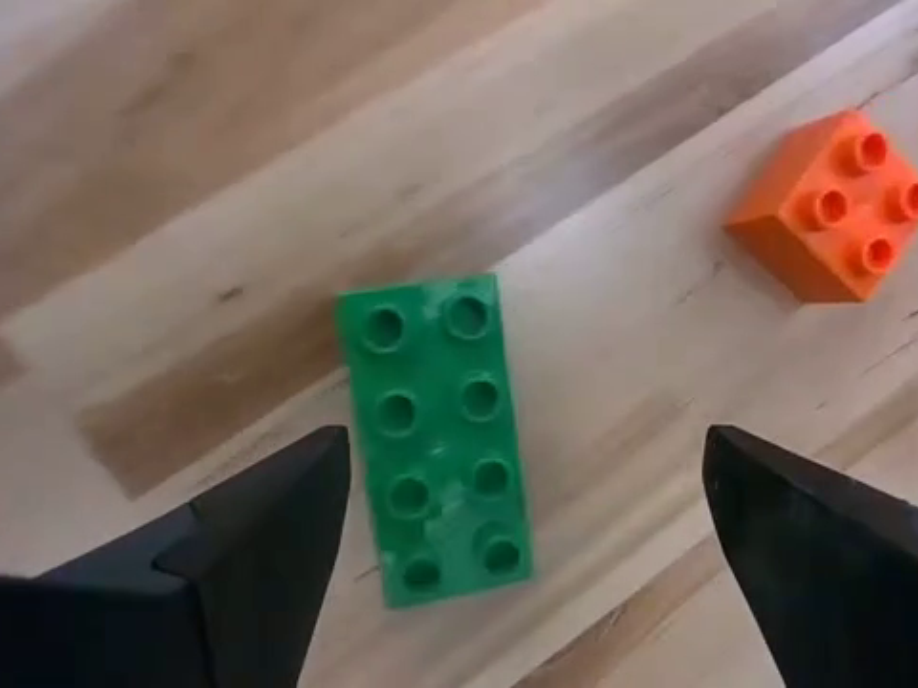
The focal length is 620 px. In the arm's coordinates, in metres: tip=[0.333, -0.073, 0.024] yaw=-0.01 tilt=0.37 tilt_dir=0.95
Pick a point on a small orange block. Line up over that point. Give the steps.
Small orange block: pixel (836, 199)
Spot straight below the gripper: (513, 443)
Gap right in the picture ~ 0.075 m
Gap up in the picture ~ 0.051 m
Picture right, in the arm's axes = (cos(yaw), sin(yaw)) = (cos(-0.01), sin(-0.01)) = (1.000, -0.010)
Picture up, in the arm's axes = (-sin(yaw), cos(yaw)) = (0.010, 1.000)
Move = gap right * picture right + gap up * picture up = 0.075 * (1.000, -0.010) + 0.051 * (0.010, 1.000) = (0.076, 0.050) m
Goal = tip + move = (0.333, -0.073) + (0.076, 0.050) = (0.409, -0.023) m
Length of the move = sqrt(0.076**2 + 0.050**2) = 0.091 m
Lined up already (within 0.02 m)? 0.091 >= 0.02, so no
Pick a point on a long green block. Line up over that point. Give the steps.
Long green block: pixel (437, 444)
Spot straight below the gripper: (513, 443)
Gap right in the picture ~ -0.015 m
Gap up in the picture ~ 0.001 m
Picture right, in the arm's axes = (cos(yaw), sin(yaw)) = (cos(-0.01), sin(-0.01)) = (1.000, -0.010)
Picture up, in the arm's axes = (-sin(yaw), cos(yaw)) = (0.010, 1.000)
Move = gap right * picture right + gap up * picture up = -0.015 * (1.000, -0.010) + 0.001 * (0.010, 1.000) = (-0.015, 0.001) m
Goal = tip + move = (0.333, -0.073) + (-0.015, 0.001) = (0.318, -0.072) m
Length of the move = sqrt((-0.015)**2 + 0.001**2) = 0.015 m
Lined up already (within 0.02 m)? 0.015 < 0.02, so yes
